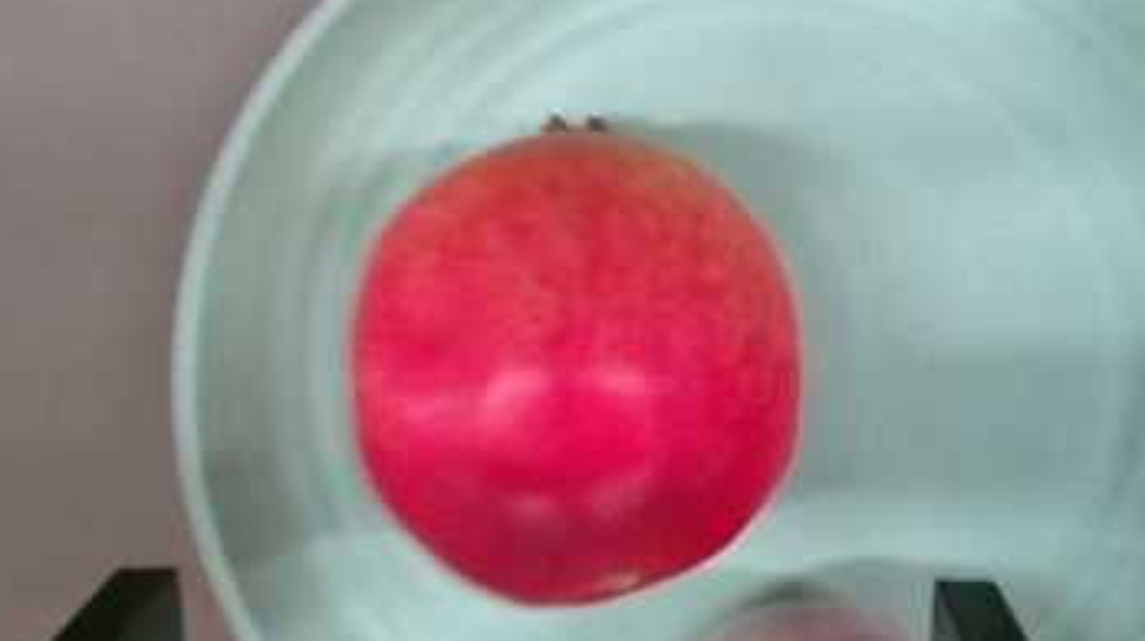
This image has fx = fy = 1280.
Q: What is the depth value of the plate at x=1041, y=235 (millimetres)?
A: 263 millimetres
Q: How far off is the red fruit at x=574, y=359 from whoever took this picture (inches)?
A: 7.9 inches
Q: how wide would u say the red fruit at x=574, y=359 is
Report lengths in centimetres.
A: 7.8 centimetres
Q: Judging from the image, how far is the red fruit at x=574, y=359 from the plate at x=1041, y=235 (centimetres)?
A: 11.3 centimetres
